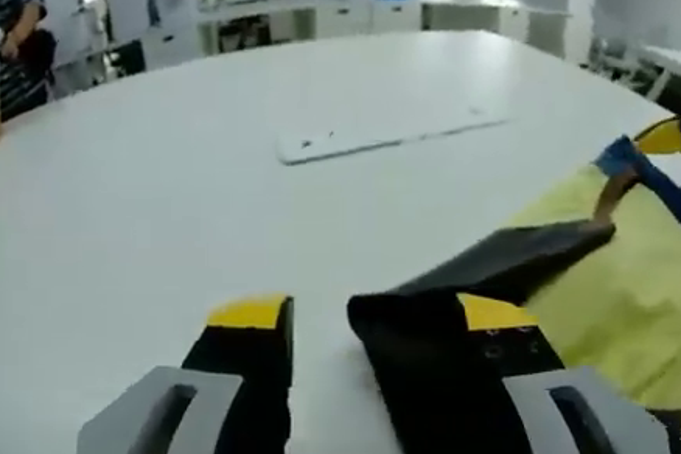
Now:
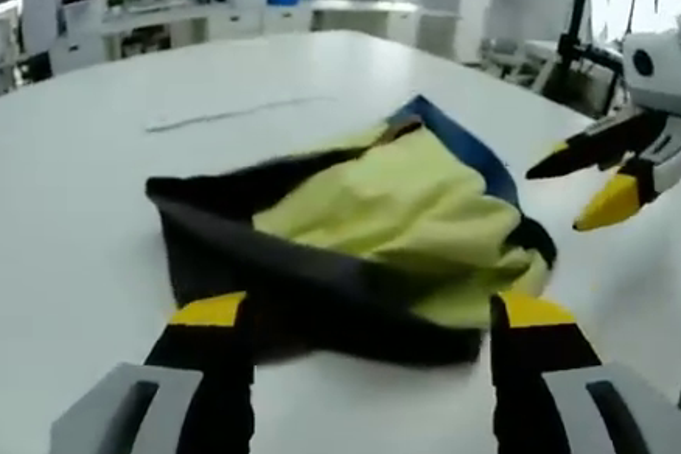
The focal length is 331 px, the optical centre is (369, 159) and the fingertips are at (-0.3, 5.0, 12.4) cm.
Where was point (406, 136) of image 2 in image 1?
[629, 197]
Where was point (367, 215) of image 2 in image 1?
[642, 331]
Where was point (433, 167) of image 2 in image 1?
out of view
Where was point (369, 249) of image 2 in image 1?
[673, 393]
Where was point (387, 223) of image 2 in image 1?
[671, 346]
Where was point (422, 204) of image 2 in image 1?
out of view
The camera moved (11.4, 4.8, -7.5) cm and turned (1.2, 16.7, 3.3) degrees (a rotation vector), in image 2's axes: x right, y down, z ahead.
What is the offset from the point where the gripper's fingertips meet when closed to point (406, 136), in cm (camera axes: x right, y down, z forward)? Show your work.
Match in image 1: (629, 197)
Lens distortion: too large to triangulate
Depth by eye ≈ 33.0 cm
Right of the camera = (x − centre x) × depth / focal length = (406 − 369) × 33.0 / 331 = 3.7 cm
Down from the camera = (y − centre y) × depth / focal length = (136 − 159) × 33.0 / 331 = -2.3 cm
From the fingertips = (right, down, depth) − fingertips = (3.7, -2.3, 33.0) − (-0.3, 5.0, 12.4) = (4.0, -7.3, 20.6) cm
Would closing now pinch that exact spot? no
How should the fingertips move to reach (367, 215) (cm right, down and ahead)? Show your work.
Match in image 1: (642, 331)
Lens distortion: too large to triangulate
Depth by eye ≈ 21.4 cm
Right of the camera = (x − centre x) × depth / focal length = (367 − 369) × 21.4 / 331 = -0.1 cm
Down from the camera = (y − centre y) × depth / focal length = (215 − 159) × 21.4 / 331 = 3.6 cm
From the fingertips = (right, down, depth) − fingertips = (-0.1, 3.6, 21.4) − (-0.3, 5.0, 12.4) = (0.2, -1.4, 9.0) cm
Would closing now pinch that exact spot? no
